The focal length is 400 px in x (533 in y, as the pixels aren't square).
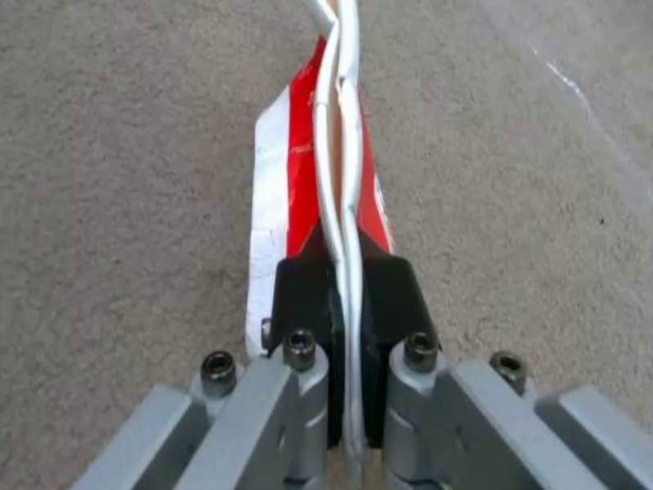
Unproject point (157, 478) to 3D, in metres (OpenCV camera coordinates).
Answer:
(-0.029, 0.030, 0.065)

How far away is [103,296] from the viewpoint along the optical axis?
165 mm

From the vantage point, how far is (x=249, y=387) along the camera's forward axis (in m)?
0.08

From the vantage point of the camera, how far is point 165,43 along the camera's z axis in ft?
0.75

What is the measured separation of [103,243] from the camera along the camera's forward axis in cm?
17.3

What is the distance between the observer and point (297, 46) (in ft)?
0.86

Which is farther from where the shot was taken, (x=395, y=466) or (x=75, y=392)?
(x=75, y=392)

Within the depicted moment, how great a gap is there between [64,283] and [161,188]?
0.05m

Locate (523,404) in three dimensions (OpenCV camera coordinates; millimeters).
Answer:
(35, 22, 72)

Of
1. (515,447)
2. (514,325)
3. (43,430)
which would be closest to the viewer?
(515,447)

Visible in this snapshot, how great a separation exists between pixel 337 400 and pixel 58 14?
0.740ft

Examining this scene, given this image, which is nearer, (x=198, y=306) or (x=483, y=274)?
(x=198, y=306)

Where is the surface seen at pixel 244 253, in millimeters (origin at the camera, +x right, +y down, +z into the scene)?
(-40, 3, 194)

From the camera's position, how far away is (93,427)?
5.73 inches

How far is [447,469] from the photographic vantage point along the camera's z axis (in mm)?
83

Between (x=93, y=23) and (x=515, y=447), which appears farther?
(x=93, y=23)

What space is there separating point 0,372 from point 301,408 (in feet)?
0.43

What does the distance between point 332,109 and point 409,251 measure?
103mm

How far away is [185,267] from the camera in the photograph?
0.18m

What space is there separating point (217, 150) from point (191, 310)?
70 mm

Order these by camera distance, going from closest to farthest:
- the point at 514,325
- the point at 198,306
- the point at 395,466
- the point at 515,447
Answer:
the point at 515,447
the point at 395,466
the point at 198,306
the point at 514,325

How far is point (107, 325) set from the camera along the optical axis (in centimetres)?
16.2

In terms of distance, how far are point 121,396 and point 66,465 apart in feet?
0.08
